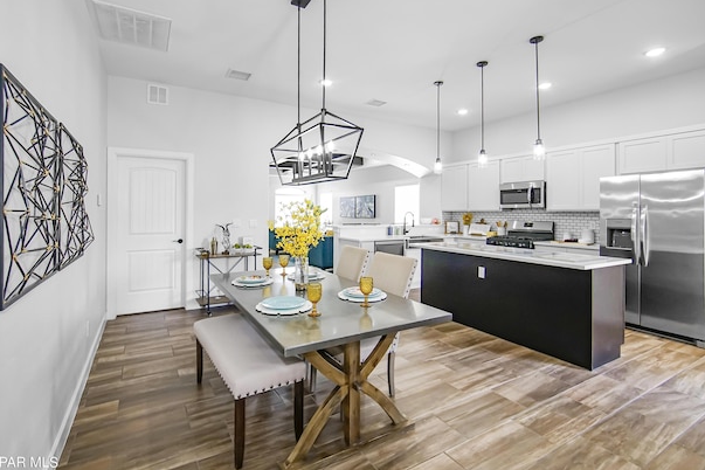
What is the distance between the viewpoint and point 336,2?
2913mm

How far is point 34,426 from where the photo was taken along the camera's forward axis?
1632 mm

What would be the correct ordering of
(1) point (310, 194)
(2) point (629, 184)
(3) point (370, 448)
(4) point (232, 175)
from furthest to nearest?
(1) point (310, 194) → (4) point (232, 175) → (2) point (629, 184) → (3) point (370, 448)

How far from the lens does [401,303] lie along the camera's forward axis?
2.34 meters

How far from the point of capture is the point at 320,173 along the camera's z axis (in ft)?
9.28

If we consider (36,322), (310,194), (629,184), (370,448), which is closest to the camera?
(36,322)

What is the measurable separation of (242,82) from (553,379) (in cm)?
445

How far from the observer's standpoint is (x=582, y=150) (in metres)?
5.04

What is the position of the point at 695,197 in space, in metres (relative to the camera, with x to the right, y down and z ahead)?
(3.31, -0.37, 3.70)

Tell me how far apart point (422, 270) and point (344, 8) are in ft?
10.2

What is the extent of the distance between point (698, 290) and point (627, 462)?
2.66 metres

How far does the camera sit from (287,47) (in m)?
3.67

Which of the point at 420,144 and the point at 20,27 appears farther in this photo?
the point at 420,144

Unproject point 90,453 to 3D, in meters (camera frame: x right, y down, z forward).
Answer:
(-1.41, 1.17, 2.04)

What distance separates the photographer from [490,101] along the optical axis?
538cm

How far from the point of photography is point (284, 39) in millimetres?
3496

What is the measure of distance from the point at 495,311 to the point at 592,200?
7.52 ft

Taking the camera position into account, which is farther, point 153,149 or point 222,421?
point 153,149

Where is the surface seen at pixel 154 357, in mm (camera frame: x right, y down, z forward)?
(-1755, 1086, 3369)

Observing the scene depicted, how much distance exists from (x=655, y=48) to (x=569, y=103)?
174cm

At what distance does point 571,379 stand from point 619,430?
0.70 metres

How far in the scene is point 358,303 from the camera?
7.62 ft
